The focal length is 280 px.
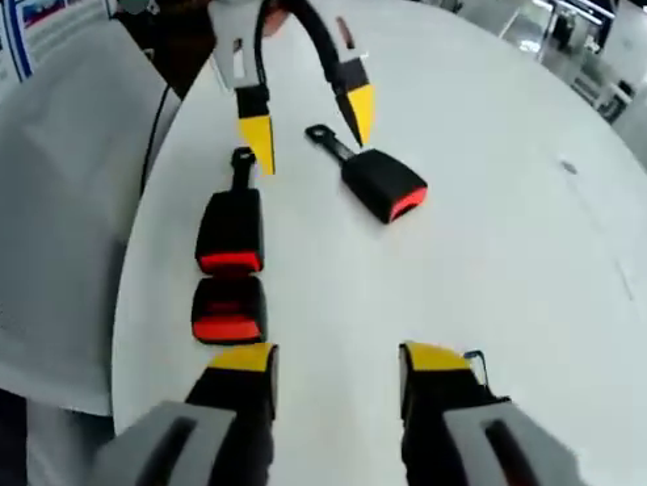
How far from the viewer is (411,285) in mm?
210

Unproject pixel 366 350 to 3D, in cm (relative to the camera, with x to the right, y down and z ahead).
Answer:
(3.0, 7.5, 18.3)

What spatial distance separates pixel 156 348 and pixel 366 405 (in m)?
0.157

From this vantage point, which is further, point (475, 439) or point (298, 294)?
point (298, 294)

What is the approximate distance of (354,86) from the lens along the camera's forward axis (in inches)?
6.59

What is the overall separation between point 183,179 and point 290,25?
26.51 inches

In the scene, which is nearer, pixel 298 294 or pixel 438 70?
pixel 298 294

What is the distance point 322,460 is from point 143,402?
133 millimetres

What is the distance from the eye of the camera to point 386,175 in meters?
0.235

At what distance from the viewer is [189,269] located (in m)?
0.210

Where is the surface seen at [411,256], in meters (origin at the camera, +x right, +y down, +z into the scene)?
(0.073, 0.012, 0.224)

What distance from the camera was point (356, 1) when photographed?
3.124 feet

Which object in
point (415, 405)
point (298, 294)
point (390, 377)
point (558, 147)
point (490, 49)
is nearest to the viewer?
point (415, 405)

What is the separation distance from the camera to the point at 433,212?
251 millimetres

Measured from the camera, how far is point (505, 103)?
1.345 ft

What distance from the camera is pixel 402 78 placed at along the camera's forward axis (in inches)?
16.49

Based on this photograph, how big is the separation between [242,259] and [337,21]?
0.179m

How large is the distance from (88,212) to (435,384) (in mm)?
296

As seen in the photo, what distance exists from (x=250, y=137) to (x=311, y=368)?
0.162 meters

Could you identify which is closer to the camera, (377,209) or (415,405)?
(415,405)

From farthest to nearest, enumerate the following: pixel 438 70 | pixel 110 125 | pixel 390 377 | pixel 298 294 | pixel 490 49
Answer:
pixel 490 49 > pixel 438 70 > pixel 110 125 > pixel 298 294 > pixel 390 377

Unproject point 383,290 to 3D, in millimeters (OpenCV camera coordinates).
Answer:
(46, 37, 208)

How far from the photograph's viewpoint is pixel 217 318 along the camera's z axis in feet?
0.524
